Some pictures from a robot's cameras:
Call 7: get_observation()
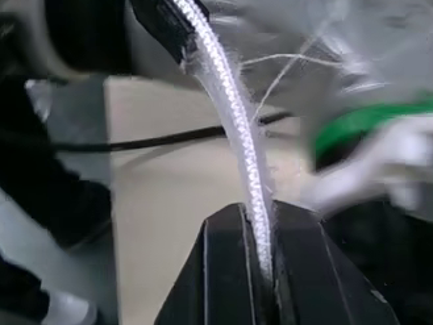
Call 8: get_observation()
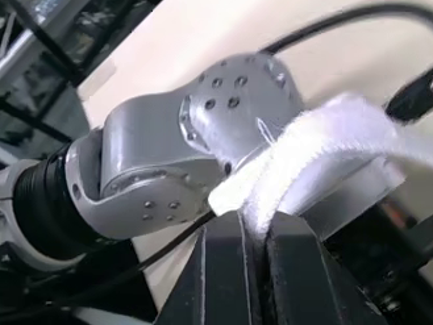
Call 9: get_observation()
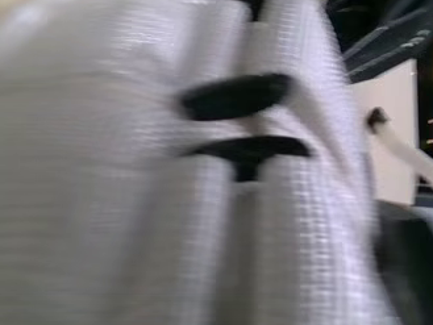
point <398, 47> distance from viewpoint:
13.5 cm.
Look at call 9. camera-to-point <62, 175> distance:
7.9 cm.
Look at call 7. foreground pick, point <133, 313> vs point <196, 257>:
Point <196, 257>.
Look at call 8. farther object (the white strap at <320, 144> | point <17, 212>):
Point <17, 212>.
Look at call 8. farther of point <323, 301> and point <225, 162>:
Point <225, 162>.
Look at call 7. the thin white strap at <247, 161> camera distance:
8.1 cm.
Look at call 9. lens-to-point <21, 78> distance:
9.3 cm.
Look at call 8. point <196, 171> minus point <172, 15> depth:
-39.1 cm.
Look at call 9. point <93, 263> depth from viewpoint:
7.0 cm.
